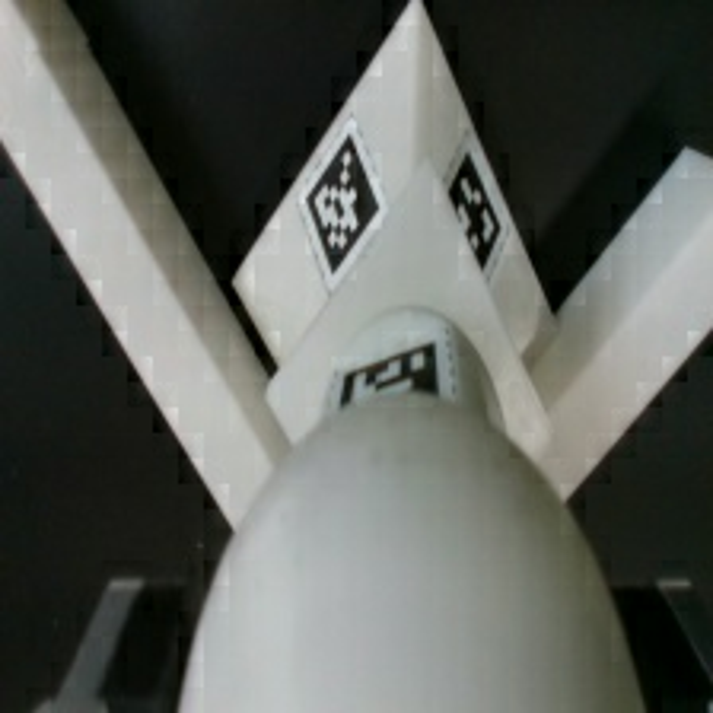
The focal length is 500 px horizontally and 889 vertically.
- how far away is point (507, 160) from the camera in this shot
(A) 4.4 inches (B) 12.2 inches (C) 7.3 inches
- C
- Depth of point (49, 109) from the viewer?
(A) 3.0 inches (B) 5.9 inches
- B
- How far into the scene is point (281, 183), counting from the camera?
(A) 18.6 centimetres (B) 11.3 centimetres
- A
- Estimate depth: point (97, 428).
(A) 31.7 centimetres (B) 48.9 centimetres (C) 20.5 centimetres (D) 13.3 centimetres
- C
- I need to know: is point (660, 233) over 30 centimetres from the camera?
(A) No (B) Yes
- A
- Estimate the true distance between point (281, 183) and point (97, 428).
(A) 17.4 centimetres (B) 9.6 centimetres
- B
